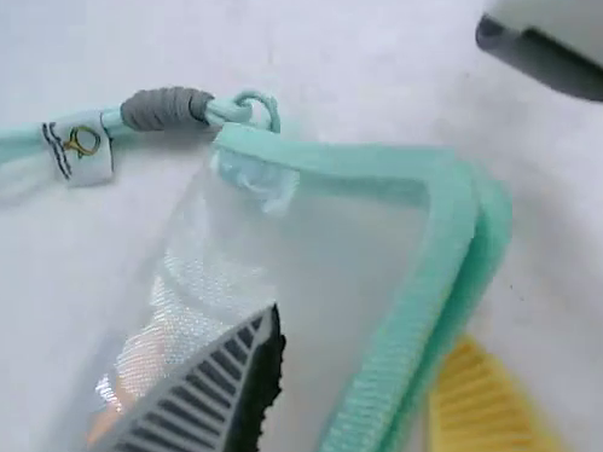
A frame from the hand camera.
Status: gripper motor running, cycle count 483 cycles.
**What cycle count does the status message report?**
The status message reports 483 cycles.

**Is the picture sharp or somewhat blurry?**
The picture is somewhat blurry.

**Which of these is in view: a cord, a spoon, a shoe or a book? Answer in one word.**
Cord

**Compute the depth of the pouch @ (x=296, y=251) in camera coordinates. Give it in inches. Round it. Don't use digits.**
Seven inches

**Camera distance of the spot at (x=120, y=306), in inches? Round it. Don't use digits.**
Eight inches

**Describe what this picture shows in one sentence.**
A see-through pouch with mint-green trim and a matching cord lies on a white surface, with ridged gripper fingers and a yellow object nearby.

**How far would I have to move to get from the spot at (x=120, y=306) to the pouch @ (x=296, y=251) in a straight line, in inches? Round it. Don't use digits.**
Three inches

